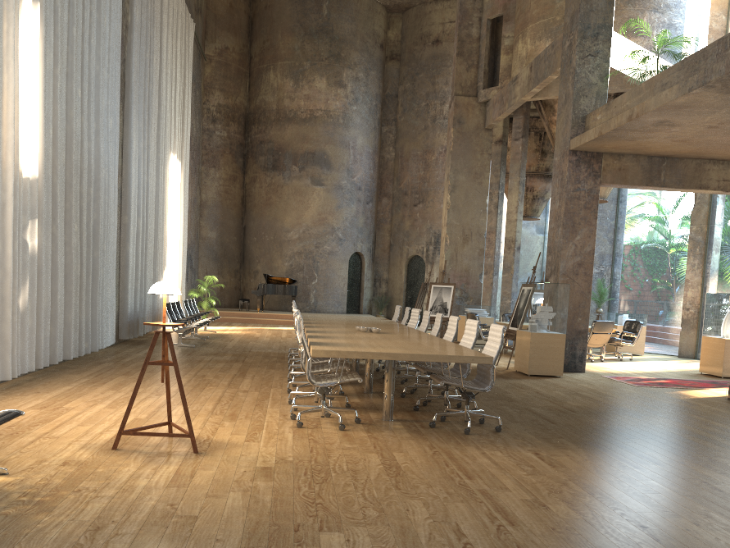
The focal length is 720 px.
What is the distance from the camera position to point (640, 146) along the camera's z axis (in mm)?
12246

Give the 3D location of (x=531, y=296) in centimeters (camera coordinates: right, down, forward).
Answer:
(1168, 162, 5093)

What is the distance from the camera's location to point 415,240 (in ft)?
88.0

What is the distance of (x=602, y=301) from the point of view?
19.6 meters

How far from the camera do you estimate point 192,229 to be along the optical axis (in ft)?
77.8

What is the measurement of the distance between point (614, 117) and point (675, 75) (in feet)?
4.26

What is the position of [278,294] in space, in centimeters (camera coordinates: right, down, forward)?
(-289, 68, 2418)

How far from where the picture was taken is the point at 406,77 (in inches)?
1087

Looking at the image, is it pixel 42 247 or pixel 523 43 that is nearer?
pixel 42 247

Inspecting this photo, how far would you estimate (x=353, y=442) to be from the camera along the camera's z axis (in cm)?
599

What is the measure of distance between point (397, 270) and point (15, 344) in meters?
20.0

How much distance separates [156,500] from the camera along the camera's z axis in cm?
410

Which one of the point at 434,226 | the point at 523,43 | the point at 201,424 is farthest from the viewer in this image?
the point at 434,226

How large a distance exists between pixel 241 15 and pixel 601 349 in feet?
59.8

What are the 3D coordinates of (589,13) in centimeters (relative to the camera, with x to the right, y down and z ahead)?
(381, -438, 1289)

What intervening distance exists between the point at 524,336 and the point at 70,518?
937 cm

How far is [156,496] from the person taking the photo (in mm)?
4178

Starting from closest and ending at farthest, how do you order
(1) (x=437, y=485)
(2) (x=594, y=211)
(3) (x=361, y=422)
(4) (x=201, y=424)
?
(1) (x=437, y=485)
(4) (x=201, y=424)
(3) (x=361, y=422)
(2) (x=594, y=211)

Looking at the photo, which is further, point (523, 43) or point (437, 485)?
point (523, 43)

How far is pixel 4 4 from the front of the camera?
7.98 meters

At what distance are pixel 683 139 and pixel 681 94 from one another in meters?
2.54

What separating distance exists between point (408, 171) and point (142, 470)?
23254 mm

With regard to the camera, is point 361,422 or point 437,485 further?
point 361,422
